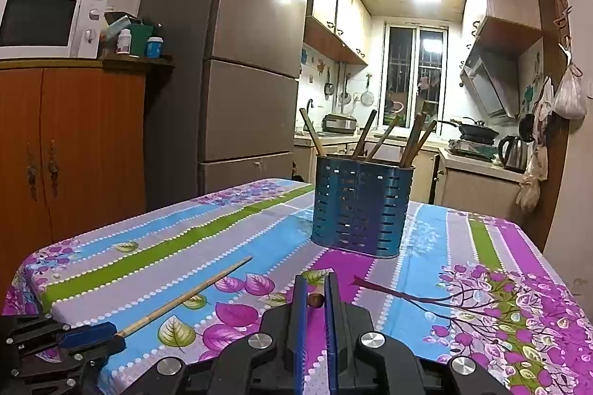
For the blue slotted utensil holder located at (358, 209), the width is 14.2 cm.
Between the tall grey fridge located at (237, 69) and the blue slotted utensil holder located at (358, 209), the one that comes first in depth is the blue slotted utensil holder.
